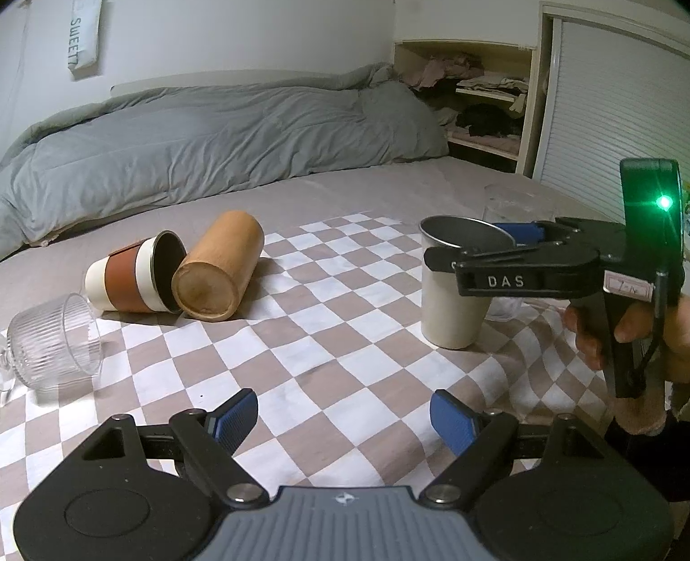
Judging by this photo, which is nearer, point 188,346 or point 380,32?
point 188,346

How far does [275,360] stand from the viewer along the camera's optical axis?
0.865ft

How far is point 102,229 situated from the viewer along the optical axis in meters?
0.694

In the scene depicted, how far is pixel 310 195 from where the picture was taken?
2.903 feet

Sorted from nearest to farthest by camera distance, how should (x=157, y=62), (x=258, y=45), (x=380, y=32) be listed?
1. (x=157, y=62)
2. (x=258, y=45)
3. (x=380, y=32)

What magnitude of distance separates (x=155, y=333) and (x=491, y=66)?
193.0 centimetres

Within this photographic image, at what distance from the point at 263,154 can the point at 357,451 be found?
3.241 feet

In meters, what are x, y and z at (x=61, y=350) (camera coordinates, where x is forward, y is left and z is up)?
(0.183, 0.215, -0.046)

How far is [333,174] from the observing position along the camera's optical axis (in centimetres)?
110.2

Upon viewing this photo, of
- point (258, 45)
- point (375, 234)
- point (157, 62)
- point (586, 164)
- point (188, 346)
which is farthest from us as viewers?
point (258, 45)

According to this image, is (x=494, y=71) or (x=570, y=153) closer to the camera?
(x=570, y=153)

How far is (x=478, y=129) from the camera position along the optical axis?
4.790 ft

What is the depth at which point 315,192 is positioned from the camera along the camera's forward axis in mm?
907

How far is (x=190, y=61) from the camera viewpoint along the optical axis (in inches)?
39.11

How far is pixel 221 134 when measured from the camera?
0.922 metres

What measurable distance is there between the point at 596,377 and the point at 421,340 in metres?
0.236

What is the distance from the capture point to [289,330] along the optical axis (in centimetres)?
29.8

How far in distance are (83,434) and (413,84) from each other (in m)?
1.819

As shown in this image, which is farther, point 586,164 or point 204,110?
point 586,164

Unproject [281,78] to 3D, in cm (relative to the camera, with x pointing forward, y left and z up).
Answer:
(125.6, 26.9, 88.3)

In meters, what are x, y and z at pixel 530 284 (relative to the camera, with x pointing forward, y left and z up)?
(0.160, -0.099, 0.000)

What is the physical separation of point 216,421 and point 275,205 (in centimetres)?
75.8

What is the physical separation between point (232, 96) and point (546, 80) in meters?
1.254
